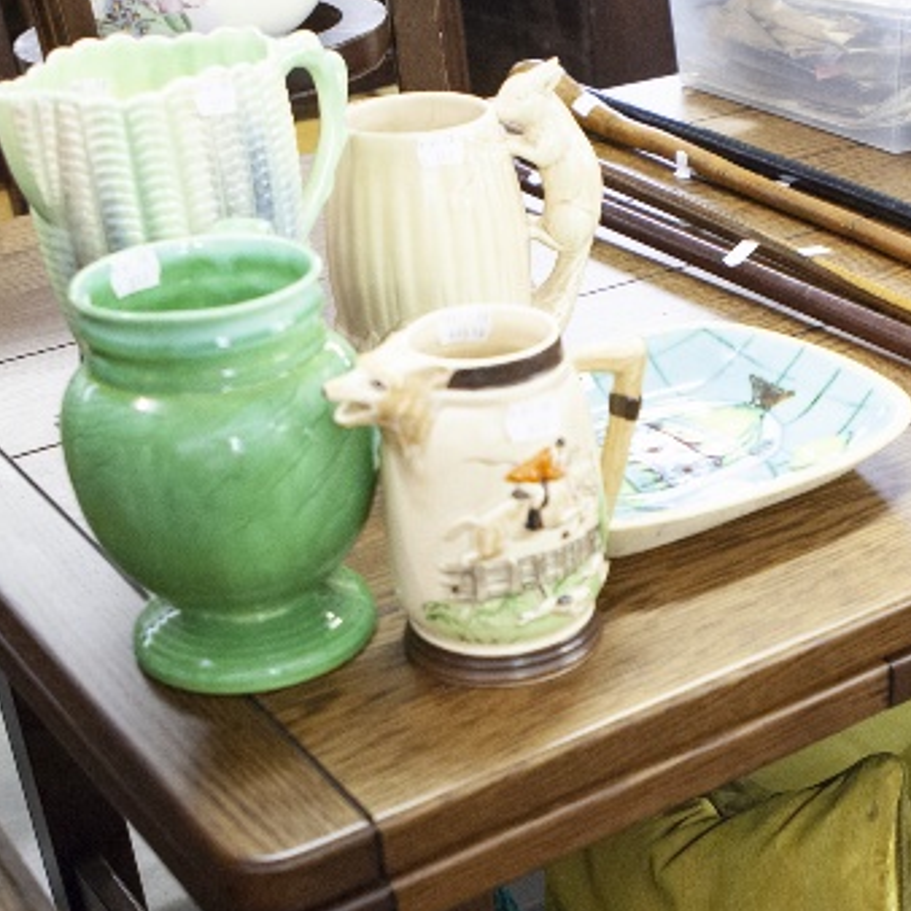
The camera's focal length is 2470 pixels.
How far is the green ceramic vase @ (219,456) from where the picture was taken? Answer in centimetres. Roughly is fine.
120 centimetres
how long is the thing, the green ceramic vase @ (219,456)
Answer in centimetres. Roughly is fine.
23 centimetres
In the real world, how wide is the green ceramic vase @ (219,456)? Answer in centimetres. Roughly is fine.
15 centimetres
